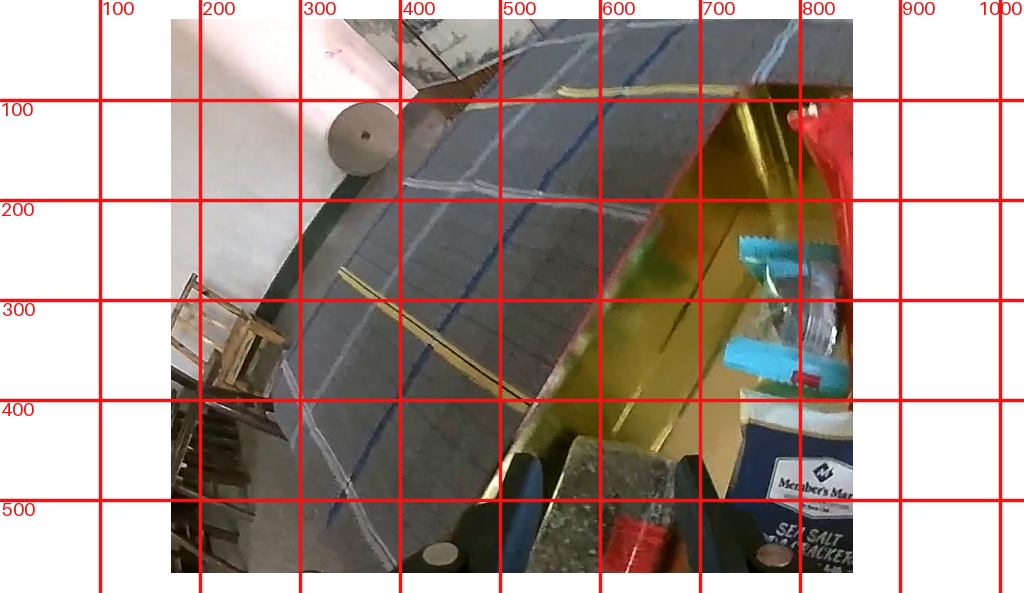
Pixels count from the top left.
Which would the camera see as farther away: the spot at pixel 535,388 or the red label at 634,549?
The spot at pixel 535,388.
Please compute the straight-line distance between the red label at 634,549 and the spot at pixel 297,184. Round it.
299 cm.
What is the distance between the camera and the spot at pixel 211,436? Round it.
211 cm.
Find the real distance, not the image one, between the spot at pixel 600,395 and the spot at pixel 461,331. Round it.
13 cm.
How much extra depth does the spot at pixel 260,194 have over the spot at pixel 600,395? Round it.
235 cm.
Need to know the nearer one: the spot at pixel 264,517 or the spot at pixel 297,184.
The spot at pixel 264,517.
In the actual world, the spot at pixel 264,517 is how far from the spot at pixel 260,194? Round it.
181 cm.
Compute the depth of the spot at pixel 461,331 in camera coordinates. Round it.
27 cm.
